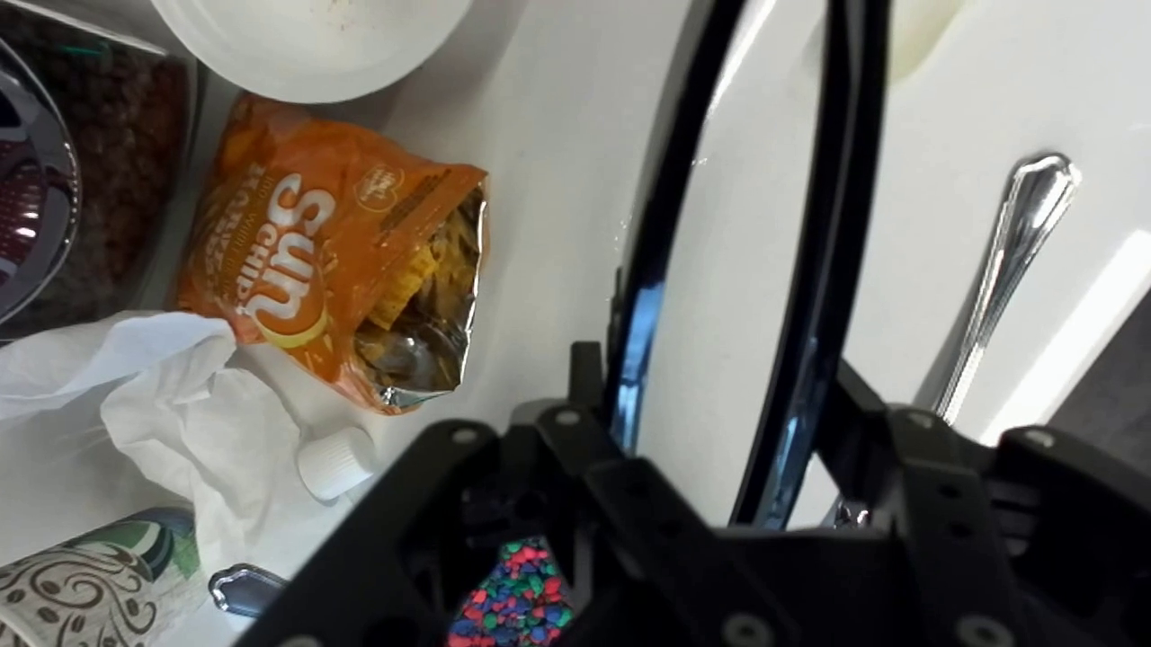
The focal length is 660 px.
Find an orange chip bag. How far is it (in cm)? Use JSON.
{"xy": [325, 205], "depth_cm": 24.2}
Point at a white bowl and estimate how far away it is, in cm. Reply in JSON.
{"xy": [306, 50], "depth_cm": 30.4}
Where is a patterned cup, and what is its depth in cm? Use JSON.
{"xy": [102, 591], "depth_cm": 29.2}
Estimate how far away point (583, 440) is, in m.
0.12
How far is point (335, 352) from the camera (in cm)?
23.4
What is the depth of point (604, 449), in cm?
11.3
